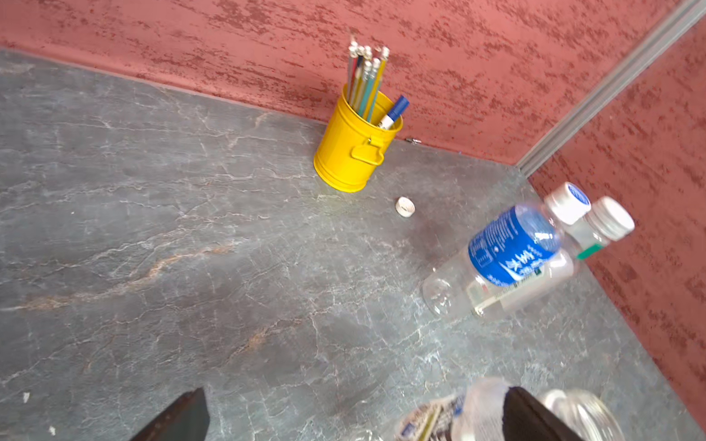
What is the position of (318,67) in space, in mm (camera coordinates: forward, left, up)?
(510, 56, 233)

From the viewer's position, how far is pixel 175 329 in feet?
0.875

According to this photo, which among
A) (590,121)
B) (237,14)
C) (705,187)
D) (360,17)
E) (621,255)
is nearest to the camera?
(237,14)

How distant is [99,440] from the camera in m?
0.208

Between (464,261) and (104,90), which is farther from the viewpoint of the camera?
(104,90)

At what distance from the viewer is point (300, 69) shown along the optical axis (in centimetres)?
50.5

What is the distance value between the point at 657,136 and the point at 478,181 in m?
0.373

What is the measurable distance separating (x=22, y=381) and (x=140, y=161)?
0.219 meters

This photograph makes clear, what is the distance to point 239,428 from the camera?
24.4 cm

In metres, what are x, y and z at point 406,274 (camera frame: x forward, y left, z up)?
(0.425, -0.074, -0.071)

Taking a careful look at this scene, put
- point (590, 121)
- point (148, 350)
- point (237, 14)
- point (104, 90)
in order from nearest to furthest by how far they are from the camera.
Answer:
point (148, 350) < point (104, 90) < point (237, 14) < point (590, 121)

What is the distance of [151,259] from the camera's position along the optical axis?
0.293 metres

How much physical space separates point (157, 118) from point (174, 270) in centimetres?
21.0

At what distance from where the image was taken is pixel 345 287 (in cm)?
36.9

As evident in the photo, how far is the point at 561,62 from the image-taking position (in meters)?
0.639

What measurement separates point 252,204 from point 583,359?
1.812 ft

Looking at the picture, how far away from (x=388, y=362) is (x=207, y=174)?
300 mm

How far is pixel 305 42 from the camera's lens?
1.557 feet

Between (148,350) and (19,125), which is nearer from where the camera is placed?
(148,350)

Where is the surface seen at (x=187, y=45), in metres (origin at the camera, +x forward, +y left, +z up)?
(0.438, 0.232, 0.229)

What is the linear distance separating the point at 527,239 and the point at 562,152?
65.5cm

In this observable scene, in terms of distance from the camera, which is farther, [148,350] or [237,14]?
[237,14]

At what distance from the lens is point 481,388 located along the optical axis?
0.523 feet
